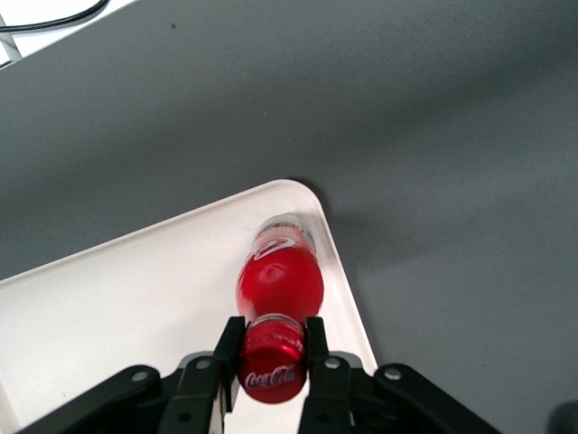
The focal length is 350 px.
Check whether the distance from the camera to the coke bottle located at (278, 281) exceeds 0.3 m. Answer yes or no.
No.
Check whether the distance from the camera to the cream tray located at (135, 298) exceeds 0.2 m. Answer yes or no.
Yes.
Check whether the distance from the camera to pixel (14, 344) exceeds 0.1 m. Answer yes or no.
Yes.
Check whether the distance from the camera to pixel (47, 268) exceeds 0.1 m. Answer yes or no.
Yes.
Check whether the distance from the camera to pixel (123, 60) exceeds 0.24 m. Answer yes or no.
Yes.
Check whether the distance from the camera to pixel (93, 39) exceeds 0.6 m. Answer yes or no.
No.
